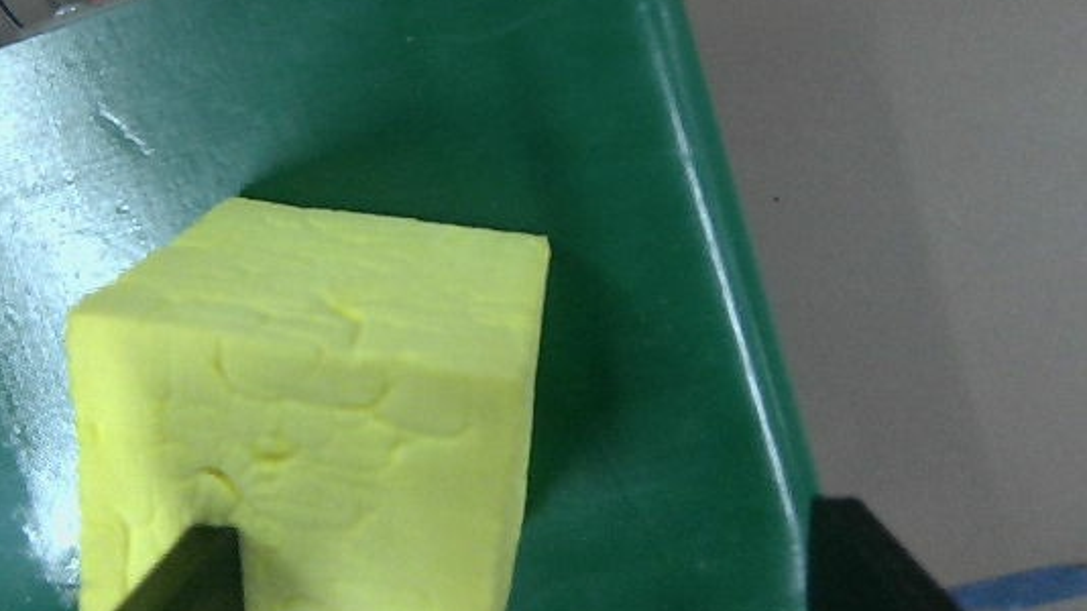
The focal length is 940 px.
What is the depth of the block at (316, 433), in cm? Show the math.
True size ≈ 6.4 cm
Edge pixels: (76, 433), (530, 433)
Apparent size = 530 - 76 = 454 px
Distance from the camera = focal length · true size / apparent size = 940 · 6.4 / 454 = 13.3 cm
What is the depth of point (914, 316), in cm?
23.1
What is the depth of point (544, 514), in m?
0.175
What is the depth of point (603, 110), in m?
0.164
